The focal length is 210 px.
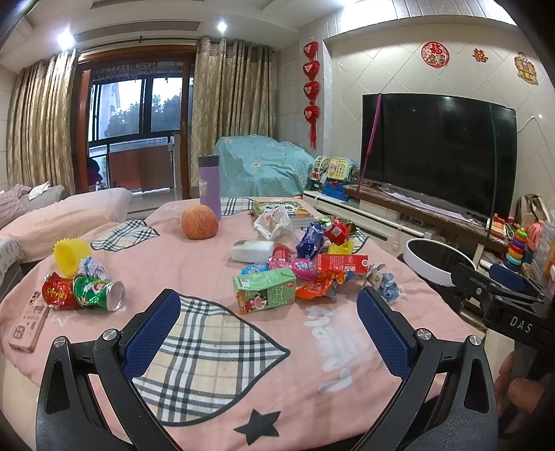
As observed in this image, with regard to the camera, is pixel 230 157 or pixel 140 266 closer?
pixel 140 266

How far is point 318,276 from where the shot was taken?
327mm

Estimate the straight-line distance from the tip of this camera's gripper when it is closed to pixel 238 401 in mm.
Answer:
136

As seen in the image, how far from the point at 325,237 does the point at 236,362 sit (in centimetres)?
32.3

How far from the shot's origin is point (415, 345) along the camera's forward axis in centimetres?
5.6

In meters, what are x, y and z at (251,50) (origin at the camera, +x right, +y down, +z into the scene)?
(-0.198, -2.300, 2.067)

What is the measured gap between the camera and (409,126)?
1090 millimetres

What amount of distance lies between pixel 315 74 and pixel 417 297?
223.8 cm

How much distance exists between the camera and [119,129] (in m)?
2.76

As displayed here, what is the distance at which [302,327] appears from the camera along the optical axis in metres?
0.26

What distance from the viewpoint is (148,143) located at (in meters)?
3.12

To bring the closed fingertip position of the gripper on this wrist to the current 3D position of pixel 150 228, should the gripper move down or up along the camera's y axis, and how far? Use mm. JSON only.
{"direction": "up", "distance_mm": 36}

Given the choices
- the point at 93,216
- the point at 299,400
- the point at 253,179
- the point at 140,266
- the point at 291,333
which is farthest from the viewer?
the point at 253,179

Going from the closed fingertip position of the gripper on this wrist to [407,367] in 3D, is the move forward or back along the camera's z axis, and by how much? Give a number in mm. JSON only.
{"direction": "back", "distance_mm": 78}

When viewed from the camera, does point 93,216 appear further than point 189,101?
No

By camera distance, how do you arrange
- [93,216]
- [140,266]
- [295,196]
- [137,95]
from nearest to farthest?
1. [140,266]
2. [93,216]
3. [295,196]
4. [137,95]

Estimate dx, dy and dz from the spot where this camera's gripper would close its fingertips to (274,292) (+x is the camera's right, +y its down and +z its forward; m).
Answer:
(0.011, 0.053, 0.155)

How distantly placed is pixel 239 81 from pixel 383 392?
2.83m

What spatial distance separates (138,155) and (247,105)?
2.10m

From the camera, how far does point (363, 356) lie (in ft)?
0.66

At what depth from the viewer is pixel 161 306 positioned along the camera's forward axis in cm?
8.5

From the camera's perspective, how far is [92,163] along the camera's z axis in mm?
2354

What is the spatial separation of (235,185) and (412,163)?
4.980 feet

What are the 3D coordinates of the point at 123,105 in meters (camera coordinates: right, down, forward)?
(-2.471, -2.106, 2.619)

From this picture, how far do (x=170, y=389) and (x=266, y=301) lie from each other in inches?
6.88

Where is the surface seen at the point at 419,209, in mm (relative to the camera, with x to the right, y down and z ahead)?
(913, -116, 1044)

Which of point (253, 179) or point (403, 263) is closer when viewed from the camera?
point (403, 263)
